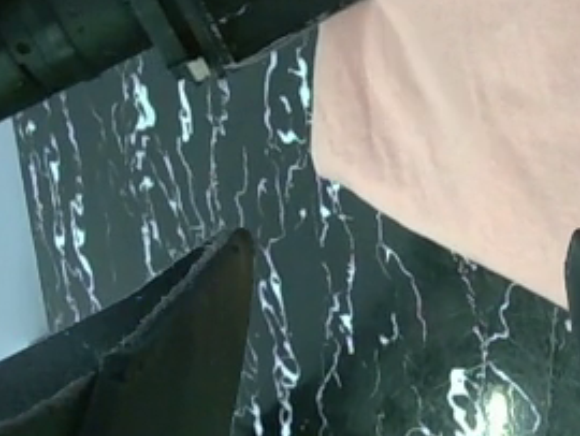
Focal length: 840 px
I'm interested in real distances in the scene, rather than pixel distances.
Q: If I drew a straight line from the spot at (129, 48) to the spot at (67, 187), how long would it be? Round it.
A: about 0.42 m
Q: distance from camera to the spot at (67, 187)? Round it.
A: about 0.77 m
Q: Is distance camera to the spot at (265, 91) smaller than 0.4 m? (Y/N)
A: N
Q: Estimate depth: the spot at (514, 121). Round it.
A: about 0.34 m
